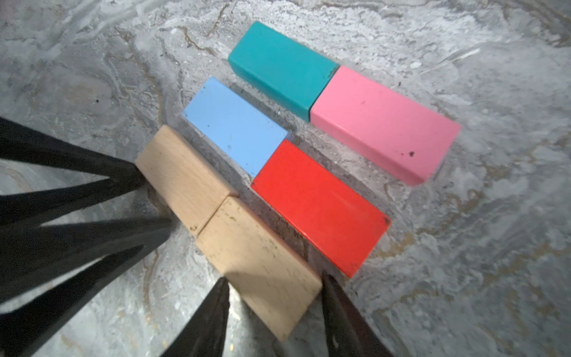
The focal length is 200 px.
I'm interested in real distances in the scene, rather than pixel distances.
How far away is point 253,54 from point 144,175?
0.10 m

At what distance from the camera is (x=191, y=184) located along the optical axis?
117 millimetres

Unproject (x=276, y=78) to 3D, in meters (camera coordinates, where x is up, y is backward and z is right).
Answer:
(0.047, -0.105, 0.000)

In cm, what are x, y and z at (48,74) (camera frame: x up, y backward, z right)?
(7.5, -16.1, -18.5)

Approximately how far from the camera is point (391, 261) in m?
0.09

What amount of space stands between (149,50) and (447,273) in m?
0.22

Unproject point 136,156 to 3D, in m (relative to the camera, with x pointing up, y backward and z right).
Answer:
(0.011, -0.130, -0.091)

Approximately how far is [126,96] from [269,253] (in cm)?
14.2

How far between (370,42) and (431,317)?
0.433ft

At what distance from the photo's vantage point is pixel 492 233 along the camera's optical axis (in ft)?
0.29

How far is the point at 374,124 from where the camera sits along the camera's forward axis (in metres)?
0.09

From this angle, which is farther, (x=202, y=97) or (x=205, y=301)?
(x=202, y=97)

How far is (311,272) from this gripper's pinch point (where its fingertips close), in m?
0.02

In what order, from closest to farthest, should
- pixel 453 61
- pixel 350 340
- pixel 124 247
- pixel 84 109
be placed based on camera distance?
pixel 350 340 < pixel 124 247 < pixel 453 61 < pixel 84 109

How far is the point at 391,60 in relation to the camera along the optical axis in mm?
111

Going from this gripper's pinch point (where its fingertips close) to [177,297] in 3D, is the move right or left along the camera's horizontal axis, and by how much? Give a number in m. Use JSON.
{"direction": "left", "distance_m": 0.054}

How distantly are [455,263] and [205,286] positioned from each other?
0.12 meters

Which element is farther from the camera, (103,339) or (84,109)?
(84,109)

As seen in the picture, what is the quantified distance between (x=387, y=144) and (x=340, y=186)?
0.03 meters

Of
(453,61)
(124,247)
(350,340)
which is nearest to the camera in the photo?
(350,340)

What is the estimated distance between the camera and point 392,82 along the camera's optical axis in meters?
0.11

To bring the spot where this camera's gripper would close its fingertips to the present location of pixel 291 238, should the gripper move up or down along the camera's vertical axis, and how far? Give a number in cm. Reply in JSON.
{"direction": "up", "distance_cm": 2.0}

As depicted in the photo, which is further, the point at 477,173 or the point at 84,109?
the point at 84,109

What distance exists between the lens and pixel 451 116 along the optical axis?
0.328 feet

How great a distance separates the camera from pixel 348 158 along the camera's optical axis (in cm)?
10.5

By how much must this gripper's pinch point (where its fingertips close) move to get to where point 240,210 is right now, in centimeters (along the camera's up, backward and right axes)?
(3.2, -1.3, -2.0)

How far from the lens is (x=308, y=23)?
12.5 cm
